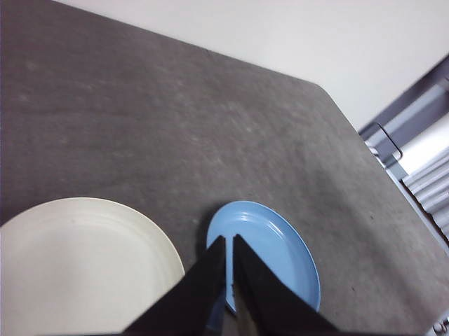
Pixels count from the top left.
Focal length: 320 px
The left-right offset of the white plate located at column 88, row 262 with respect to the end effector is 154 mm left.
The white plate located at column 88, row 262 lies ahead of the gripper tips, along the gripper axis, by 182 mm.
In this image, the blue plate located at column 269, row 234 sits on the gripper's right.
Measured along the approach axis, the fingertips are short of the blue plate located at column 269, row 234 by 353 mm.
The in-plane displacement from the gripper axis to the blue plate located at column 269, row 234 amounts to 64 mm right and 217 mm down.
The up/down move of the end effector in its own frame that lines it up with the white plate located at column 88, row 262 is 145 mm down.
